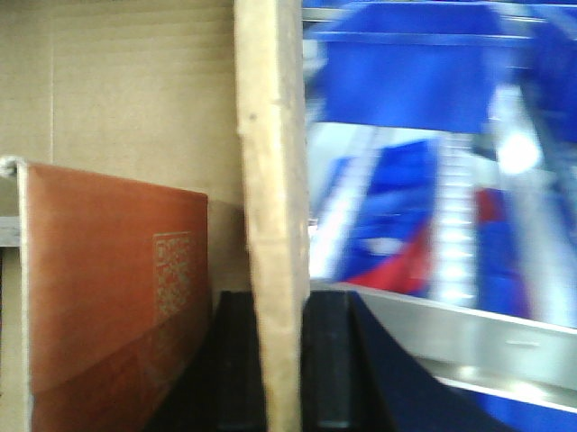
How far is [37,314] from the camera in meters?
0.082

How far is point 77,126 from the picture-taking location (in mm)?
276

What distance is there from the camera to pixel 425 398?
0.229 feet

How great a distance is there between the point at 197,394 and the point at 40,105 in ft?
0.861

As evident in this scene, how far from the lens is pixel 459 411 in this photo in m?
0.066

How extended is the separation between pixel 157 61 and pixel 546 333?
37.2cm

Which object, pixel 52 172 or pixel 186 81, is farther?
pixel 186 81

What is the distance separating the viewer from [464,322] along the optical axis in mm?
392

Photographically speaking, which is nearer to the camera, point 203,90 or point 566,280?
point 203,90

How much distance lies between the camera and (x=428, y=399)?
0.228ft

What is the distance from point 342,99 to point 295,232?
74.7 centimetres

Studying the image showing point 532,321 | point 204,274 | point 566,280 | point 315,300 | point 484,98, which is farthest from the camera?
point 484,98

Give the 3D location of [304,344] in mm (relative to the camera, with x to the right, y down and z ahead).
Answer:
(3, 28, 87)

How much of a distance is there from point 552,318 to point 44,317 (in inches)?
18.50

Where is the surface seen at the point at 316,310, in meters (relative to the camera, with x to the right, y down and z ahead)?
(0.006, 0.024, 0.098)

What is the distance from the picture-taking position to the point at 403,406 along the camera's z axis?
0.222ft

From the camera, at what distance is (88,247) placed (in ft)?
0.315

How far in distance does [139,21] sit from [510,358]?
1.292ft

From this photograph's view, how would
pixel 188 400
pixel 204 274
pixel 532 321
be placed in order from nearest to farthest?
pixel 188 400, pixel 204 274, pixel 532 321

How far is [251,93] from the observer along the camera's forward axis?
76 mm

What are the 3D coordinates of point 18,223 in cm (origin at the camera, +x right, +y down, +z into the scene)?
(-14.7, 1.2, 24.5)

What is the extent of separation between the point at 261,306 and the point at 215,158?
197 mm

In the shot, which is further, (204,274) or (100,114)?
(100,114)
